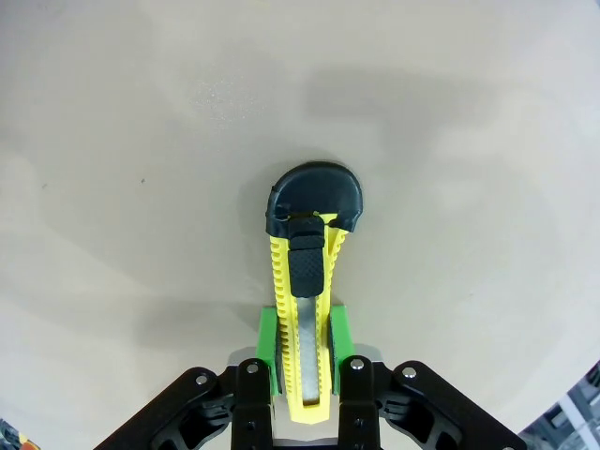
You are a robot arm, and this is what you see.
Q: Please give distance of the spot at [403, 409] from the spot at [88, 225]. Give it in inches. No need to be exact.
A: 6 inches
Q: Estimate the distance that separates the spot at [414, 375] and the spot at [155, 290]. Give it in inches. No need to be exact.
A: 5 inches
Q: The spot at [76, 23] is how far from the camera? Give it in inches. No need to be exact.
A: 4 inches
